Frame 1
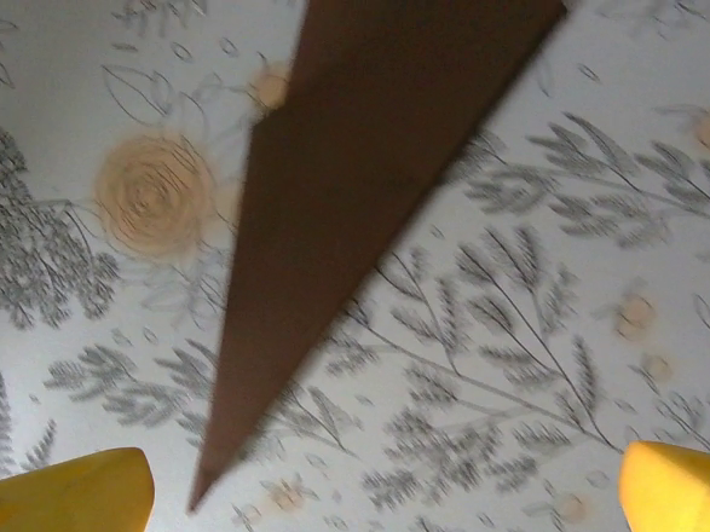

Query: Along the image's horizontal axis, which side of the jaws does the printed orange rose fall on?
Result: left
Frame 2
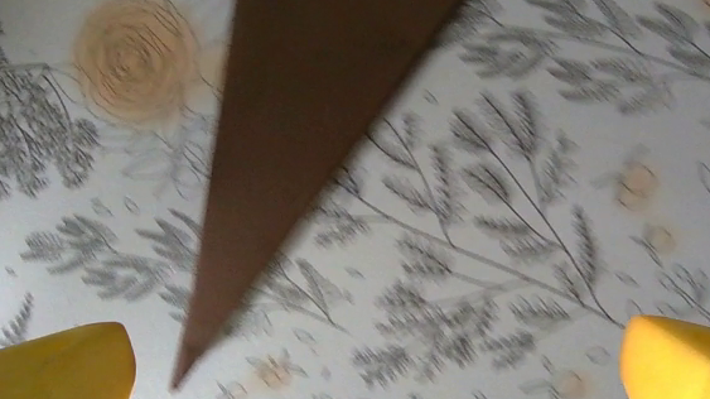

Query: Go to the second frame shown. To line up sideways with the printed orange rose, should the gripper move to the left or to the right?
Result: left
